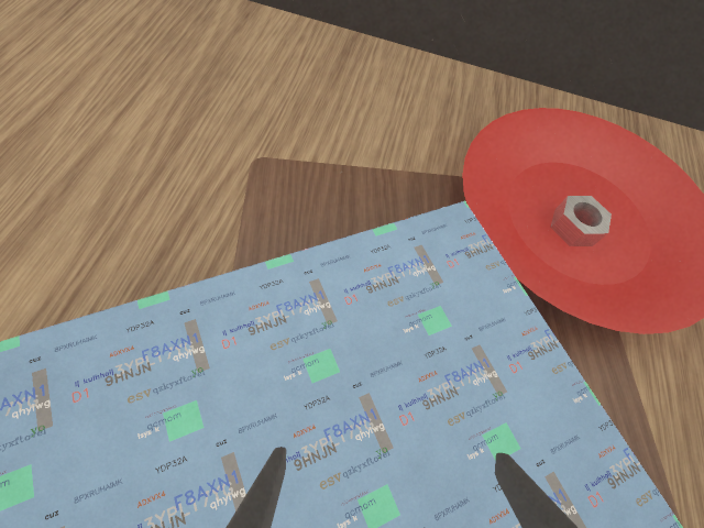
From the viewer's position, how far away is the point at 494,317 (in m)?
0.220

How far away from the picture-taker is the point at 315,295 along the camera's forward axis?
212mm

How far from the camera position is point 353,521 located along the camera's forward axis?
0.547ft

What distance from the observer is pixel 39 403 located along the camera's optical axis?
0.172 m

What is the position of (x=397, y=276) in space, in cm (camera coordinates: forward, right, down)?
(22.4, 2.5, 0.7)

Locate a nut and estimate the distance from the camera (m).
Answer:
(586,215), 0.301 m

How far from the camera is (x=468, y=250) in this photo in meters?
0.239

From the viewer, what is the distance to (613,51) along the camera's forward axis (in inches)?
18.65

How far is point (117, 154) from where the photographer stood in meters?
0.287

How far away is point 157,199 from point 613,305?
0.993 ft

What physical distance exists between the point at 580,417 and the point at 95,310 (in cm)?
26.1

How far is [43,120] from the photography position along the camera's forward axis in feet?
0.961

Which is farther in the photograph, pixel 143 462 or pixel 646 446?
pixel 646 446

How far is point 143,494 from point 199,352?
0.191 ft

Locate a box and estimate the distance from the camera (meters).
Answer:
(326, 378), 0.193 meters

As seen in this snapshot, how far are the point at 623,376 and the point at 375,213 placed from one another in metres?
0.186

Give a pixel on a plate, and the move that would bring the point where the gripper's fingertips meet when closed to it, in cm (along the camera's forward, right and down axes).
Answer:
(628,182), offset (23.5, 21.1, -11.0)

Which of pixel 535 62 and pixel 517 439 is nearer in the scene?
pixel 517 439

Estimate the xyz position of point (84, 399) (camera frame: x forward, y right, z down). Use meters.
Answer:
(0.175, -0.113, 0.057)

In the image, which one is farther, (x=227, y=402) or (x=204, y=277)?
(x=204, y=277)
